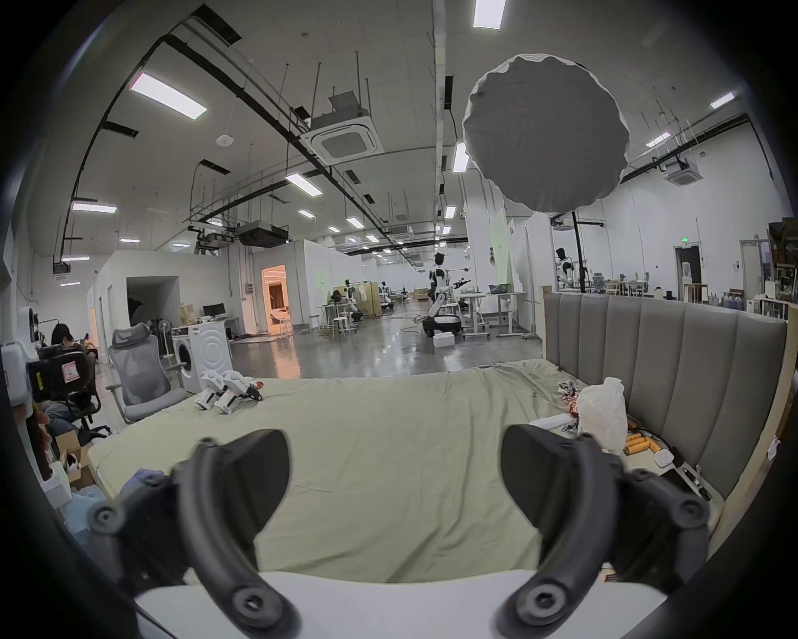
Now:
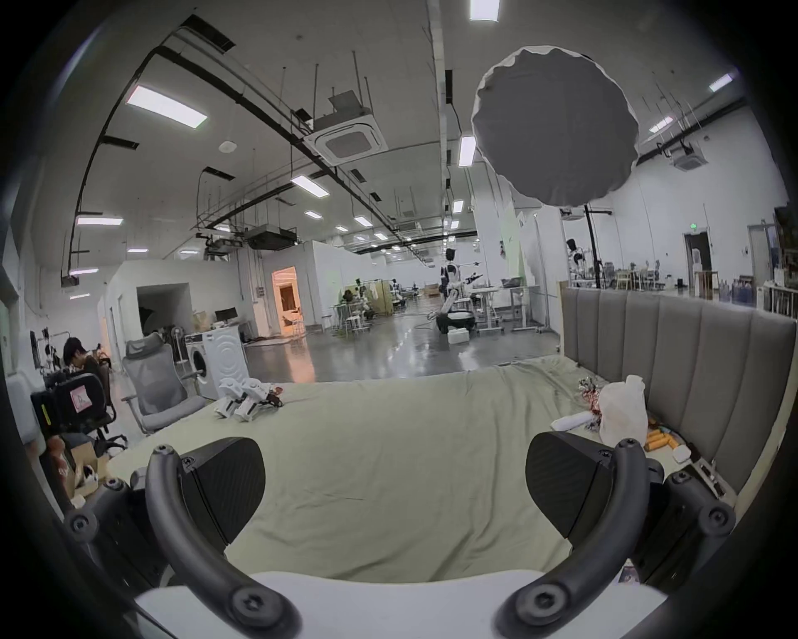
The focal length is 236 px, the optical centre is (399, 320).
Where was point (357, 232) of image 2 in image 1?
[349, 233]
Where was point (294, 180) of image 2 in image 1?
[289, 177]
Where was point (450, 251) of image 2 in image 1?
[440, 255]
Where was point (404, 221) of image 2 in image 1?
[396, 225]
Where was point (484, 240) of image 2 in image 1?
[475, 246]
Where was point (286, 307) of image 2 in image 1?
[274, 305]
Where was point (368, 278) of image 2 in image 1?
[357, 280]
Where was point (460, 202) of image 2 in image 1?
[453, 208]
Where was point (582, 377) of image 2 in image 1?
[562, 380]
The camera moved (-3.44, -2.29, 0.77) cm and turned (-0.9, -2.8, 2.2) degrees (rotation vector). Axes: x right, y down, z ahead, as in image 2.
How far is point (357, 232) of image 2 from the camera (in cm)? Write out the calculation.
Match in image 1: (349, 233)
Lens distortion: small
Corrected for the turn = (349, 233) rotated by (0.9, 2.8, -2.2) degrees = (357, 231)
Disparity in y = 231 - 232 = -1 px, too small to triangulate
Depth by eye ≈ 764.5 cm
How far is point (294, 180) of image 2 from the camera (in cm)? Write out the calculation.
Match in image 1: (289, 177)
Lens distortion: too large to triangulate
Depth by eye ≈ 377.8 cm
